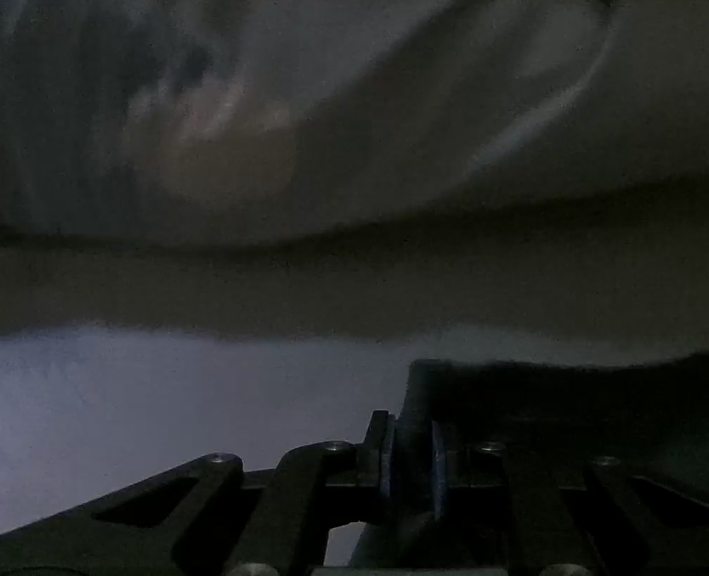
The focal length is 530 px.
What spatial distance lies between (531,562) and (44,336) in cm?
25.0

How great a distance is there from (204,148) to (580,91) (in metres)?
0.172

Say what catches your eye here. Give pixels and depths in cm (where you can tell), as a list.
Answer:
- bed sheet [126, 380]: 21.1 cm
- dark garment [677, 422]

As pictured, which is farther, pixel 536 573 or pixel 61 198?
pixel 61 198

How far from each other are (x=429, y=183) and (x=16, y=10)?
0.251 m

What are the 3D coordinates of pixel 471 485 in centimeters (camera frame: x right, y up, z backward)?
(2.2, -3.7, -9.3)

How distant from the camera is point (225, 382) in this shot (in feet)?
0.680

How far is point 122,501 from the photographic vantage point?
7.7 cm

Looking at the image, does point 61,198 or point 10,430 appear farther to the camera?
point 61,198

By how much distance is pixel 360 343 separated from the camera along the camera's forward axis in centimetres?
21.7

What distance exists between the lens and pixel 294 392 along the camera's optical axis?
0.201 m

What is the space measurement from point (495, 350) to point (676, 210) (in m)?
0.162

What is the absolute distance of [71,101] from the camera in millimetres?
232

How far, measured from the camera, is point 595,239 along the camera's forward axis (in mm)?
254

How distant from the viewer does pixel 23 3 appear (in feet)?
0.728

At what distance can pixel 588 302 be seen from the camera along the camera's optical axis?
0.731ft

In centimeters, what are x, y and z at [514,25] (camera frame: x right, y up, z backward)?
(6.9, 11.9, -21.1)

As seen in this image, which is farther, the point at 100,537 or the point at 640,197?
the point at 640,197
